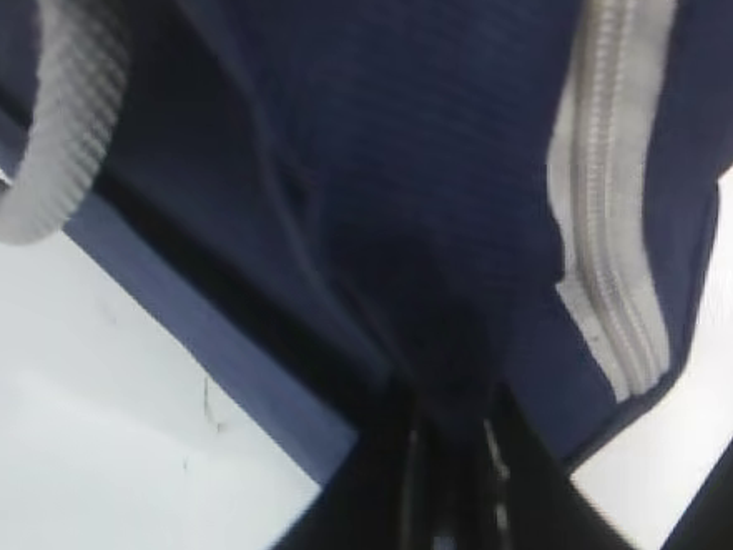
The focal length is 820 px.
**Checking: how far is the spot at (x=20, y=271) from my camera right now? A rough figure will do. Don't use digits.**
thirty centimetres

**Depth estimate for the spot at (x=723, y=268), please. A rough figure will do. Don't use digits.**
thirty-one centimetres

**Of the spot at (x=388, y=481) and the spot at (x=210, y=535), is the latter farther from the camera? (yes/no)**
yes

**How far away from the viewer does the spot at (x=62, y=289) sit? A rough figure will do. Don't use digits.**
thirty centimetres

